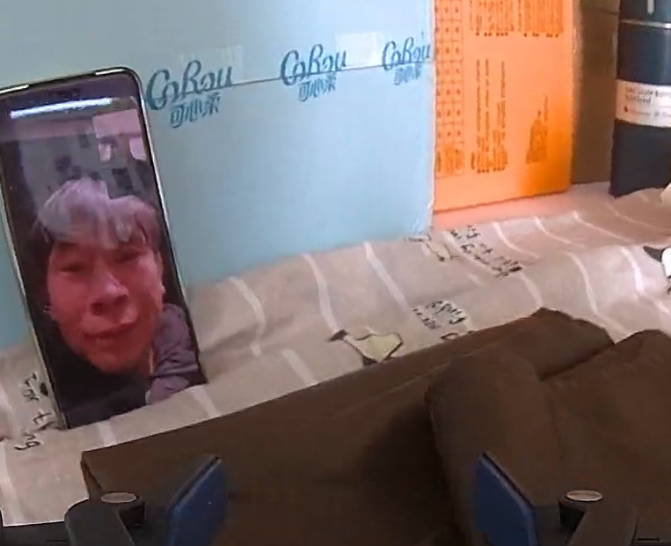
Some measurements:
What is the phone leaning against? The light-blue panel
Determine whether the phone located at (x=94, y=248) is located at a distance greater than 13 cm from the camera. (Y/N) Y
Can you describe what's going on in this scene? A phone showing a person's face is propped upright on a striped, printed cloth, with a light-blue panel and an orange panel standing behind it. A dark cylindrical container stands at the back right, and folded brown fabric lies in the foreground. The two tips of a gripper poke in at the bottom edge.
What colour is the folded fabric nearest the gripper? The folded fabric is dark brown.
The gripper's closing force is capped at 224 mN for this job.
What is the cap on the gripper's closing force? The closing force is capped at 224 mN.
